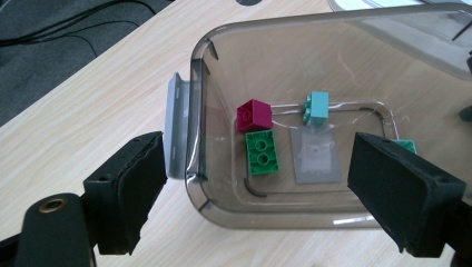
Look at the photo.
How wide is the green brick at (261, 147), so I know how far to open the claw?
about 3.4 cm
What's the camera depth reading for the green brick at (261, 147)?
about 27.9 cm
